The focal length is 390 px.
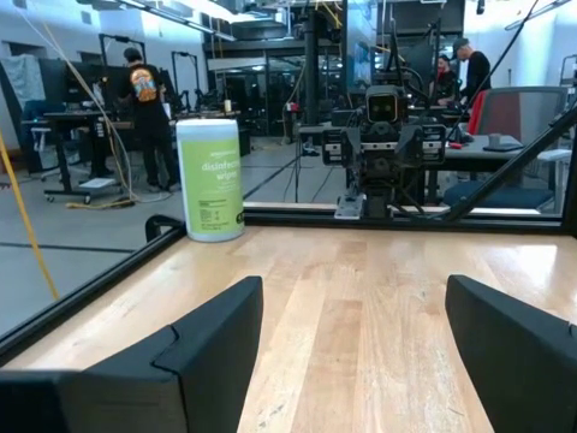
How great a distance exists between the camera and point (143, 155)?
4.539 metres

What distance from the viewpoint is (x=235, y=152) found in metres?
0.698

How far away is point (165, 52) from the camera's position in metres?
5.502

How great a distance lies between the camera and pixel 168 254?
0.670 m

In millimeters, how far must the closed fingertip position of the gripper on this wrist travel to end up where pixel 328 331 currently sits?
342

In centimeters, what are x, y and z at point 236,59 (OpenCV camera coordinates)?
(-72.7, -220.9, 555.6)

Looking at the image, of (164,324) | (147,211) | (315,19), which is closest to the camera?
(164,324)

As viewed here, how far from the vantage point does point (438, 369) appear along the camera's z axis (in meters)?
0.359

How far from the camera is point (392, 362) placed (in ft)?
1.224

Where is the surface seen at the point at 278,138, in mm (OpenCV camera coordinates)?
(-141, -1139, 5772)

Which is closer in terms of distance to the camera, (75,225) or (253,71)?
(75,225)

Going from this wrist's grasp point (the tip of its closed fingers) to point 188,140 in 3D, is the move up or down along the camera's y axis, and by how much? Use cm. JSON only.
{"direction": "up", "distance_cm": 14.8}

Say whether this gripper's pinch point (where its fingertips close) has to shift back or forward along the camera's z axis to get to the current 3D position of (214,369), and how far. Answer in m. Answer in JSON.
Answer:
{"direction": "back", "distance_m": 0.036}

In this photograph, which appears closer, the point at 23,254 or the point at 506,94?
the point at 506,94

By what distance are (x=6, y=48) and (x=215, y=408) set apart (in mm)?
6401

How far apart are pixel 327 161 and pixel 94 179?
453.6cm

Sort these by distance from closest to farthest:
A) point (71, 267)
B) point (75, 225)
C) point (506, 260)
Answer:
point (506, 260), point (71, 267), point (75, 225)

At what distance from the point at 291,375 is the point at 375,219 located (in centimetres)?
44.7

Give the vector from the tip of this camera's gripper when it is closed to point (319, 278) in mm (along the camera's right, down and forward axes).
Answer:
(27, 69, 451)

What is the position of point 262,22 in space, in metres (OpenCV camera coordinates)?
(-0.354, -2.715, 5.488)

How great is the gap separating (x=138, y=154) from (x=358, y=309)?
4.774 meters

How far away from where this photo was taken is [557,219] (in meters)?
0.707

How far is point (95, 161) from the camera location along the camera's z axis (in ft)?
14.666

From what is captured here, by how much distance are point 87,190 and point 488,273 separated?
14.508 ft

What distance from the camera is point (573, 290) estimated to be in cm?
48.6

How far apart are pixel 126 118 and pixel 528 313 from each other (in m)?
4.840

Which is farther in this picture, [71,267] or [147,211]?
[147,211]
